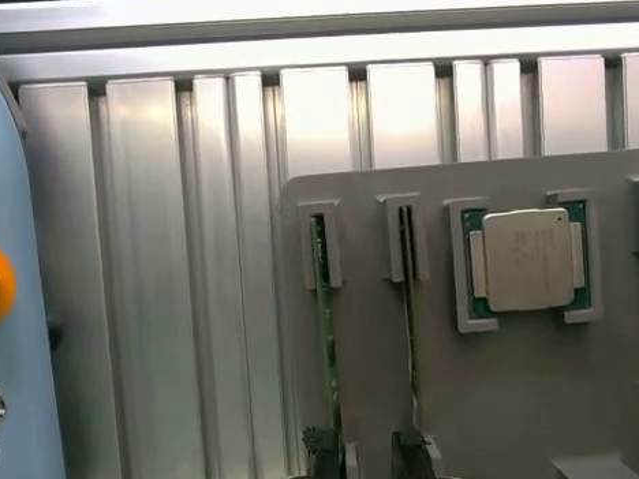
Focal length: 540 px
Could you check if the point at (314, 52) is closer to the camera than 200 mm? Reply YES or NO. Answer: NO
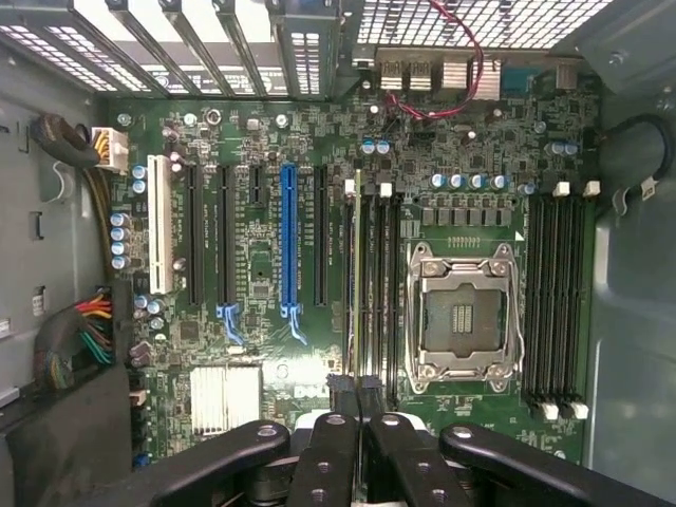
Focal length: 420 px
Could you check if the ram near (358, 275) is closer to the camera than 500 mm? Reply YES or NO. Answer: YES
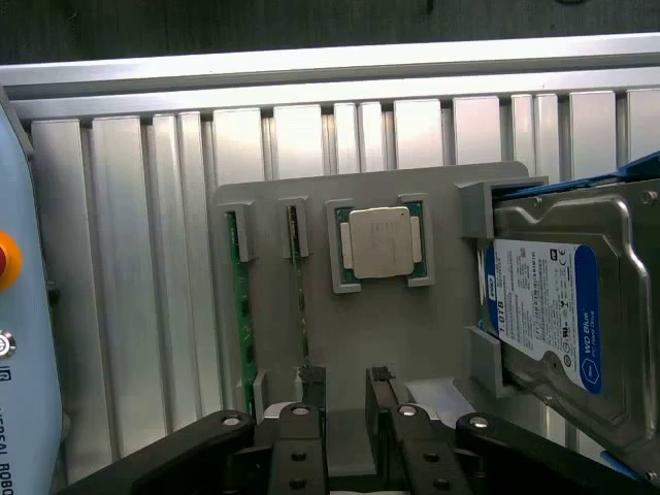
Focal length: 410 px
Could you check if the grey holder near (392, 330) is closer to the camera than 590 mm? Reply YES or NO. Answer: YES
